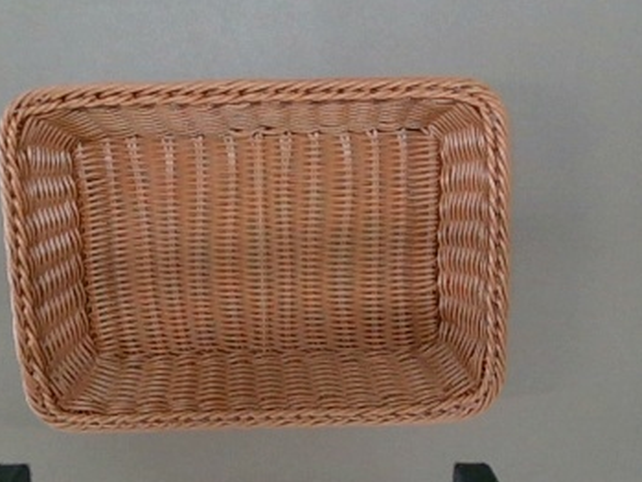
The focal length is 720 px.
**Question:** How far off is the point at (324, 328) from whoever took this picture? (in cm)
**Answer:** 55.9 cm

**Question:** How long would a straight line from the point at (438, 131) to the point at (78, 135) be? (in cm)
**Answer:** 26.5 cm

**Question:** Give me the depth of the point at (438, 131). (in cm)
**Answer:** 53.3 cm

**Question:** Looking at this photo, what's the depth of the point at (164, 17)? (in cm)
**Answer:** 50.7 cm

**Question:** Estimate depth: the point at (78, 135). (in cm)
**Answer:** 50.5 cm

**Question:** What's the depth to the point at (234, 195)? (in cm)
**Answer:** 53.4 cm

